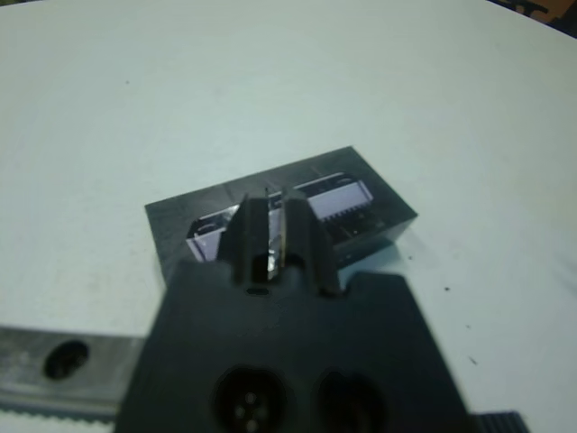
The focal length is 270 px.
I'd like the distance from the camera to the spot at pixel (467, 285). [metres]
0.117 m

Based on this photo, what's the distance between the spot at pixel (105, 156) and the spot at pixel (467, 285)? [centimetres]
19.6 cm

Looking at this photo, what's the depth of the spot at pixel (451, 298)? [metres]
0.113 m

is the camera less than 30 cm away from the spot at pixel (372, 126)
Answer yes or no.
Yes

